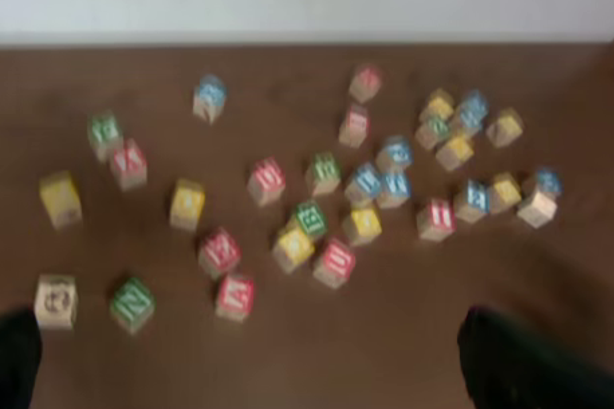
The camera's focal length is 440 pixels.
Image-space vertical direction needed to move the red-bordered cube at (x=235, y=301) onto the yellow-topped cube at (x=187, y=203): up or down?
up
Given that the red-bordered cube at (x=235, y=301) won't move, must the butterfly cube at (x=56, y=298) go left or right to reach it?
right
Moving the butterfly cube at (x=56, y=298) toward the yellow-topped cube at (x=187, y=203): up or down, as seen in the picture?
up
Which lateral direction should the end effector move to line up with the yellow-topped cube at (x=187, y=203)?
left
